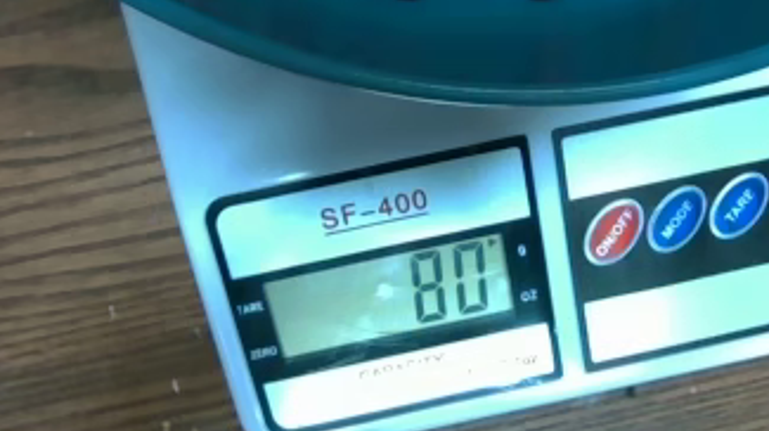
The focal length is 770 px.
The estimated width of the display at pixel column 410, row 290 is 2 cm.
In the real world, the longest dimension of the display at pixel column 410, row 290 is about 5 cm.
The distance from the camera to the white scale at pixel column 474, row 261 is 17 cm.
